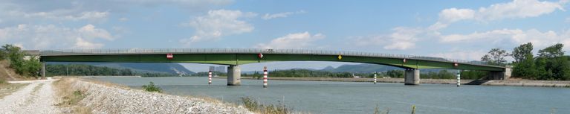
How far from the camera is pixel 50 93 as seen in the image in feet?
167

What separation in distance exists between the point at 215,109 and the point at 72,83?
4898cm

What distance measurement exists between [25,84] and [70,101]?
42.7 metres

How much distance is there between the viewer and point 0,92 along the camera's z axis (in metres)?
52.2

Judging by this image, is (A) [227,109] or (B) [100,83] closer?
(A) [227,109]

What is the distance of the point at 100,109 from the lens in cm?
3079

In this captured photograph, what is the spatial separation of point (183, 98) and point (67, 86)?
40.9 metres

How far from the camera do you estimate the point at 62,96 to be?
46.3 m

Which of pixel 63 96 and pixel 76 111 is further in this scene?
pixel 63 96

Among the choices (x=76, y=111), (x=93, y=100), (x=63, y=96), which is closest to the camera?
(x=76, y=111)

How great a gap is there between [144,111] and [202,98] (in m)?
3.69

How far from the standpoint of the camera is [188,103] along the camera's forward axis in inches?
931

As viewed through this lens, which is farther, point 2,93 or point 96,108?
point 2,93

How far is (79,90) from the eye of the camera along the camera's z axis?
4886 centimetres

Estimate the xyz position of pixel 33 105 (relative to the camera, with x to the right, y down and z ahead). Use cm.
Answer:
(-1608, 308, 3505)

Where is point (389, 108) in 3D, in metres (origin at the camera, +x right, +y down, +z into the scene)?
(8.30, 4.06, 43.54)

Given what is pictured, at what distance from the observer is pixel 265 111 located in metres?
21.9

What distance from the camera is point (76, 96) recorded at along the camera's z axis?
43269 mm

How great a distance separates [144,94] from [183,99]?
22.0 ft

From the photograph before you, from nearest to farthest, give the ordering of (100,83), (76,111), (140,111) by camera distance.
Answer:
(140,111), (76,111), (100,83)

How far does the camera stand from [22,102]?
37.1 meters

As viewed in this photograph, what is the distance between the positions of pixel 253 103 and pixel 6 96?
1046 inches

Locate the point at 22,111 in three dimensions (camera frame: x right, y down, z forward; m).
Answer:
(-14.31, 2.96, 29.96)
